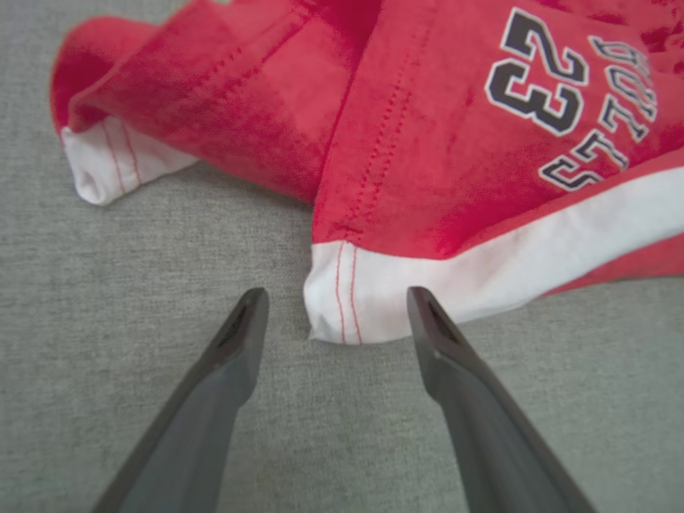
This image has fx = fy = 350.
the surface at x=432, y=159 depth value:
0.110 metres.
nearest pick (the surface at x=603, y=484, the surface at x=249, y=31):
The surface at x=249, y=31.
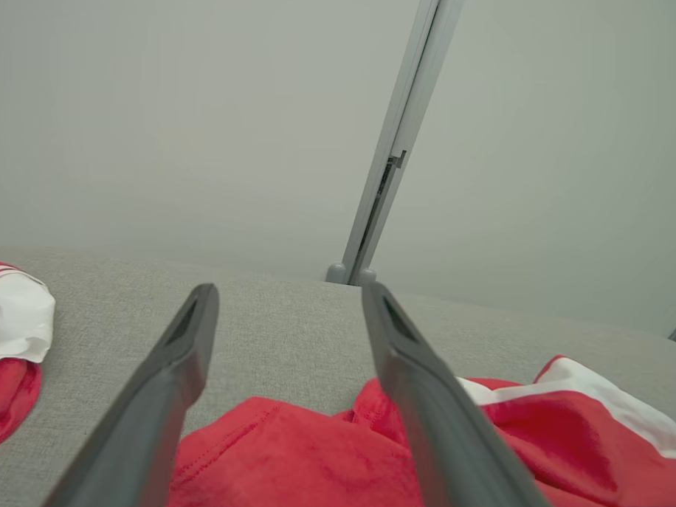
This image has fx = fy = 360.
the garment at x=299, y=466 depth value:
0.197 metres.
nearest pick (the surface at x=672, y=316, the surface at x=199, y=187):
The surface at x=199, y=187.
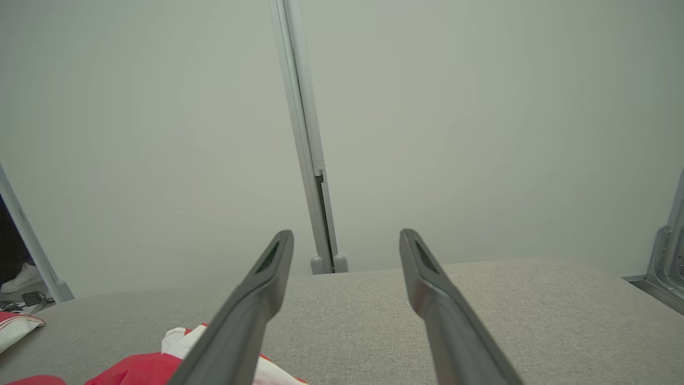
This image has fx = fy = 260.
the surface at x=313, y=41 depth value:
0.621 metres.
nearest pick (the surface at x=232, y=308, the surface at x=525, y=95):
The surface at x=232, y=308.
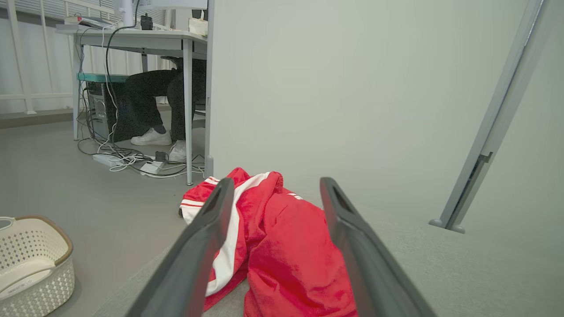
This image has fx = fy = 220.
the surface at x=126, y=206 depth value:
0.966 metres.
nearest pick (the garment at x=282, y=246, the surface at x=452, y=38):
The garment at x=282, y=246.
